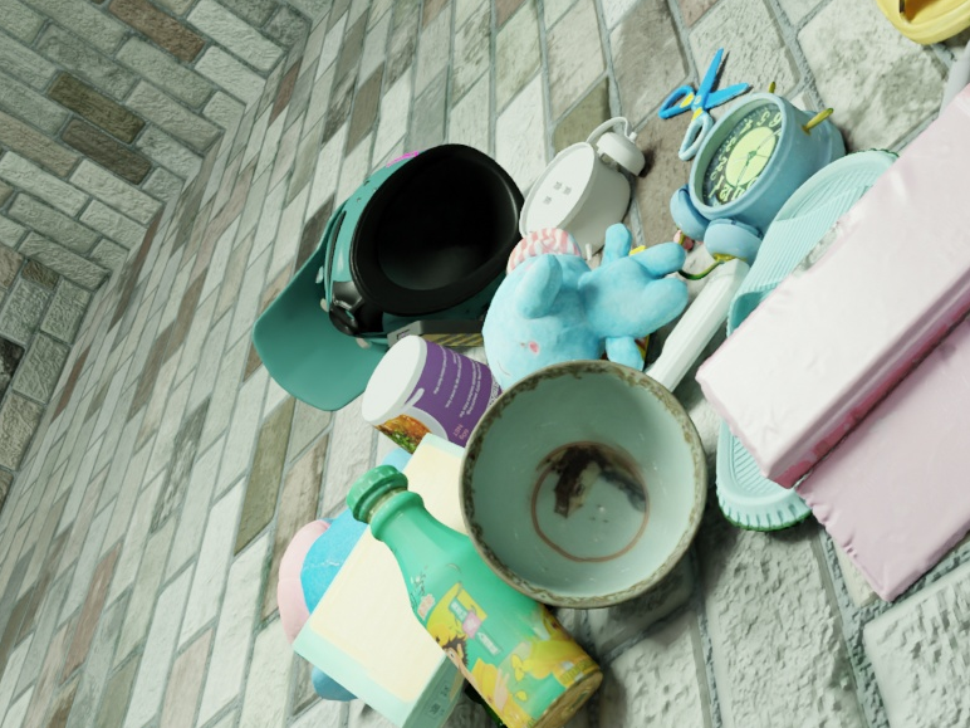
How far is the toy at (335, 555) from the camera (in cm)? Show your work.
Edges: (393, 450), (336, 701)
Physical span across the line of sight ≈ 22.7 cm
Span in pixels = √((393 - 336)² + (701 - 450)²) = 257 px
Focal length ≈ 1150 px
Depth = focal length · physical span / span in pixels = 1150 · 22.7 / 257 = 101.6 cm
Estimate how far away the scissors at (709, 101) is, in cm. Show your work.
Edges: (678, 157), (751, 84)
Physical span across the line of sight ≈ 9.3 cm
Span in pixels = √((751 - 678)² + (157 - 84)²) = 103 px
Depth = focal length · physical span / span in pixels = 1150 · 9.3 / 103 = 103.8 cm
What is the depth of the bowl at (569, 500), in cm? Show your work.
Edges: (460, 484), (708, 484)
Physical span across the line of sight ≈ 16.6 cm
Span in pixels = 708 - 460 = 248 px
Depth = focal length · physical span / span in pixels = 1150 · 16.6 / 248 = 77.0 cm
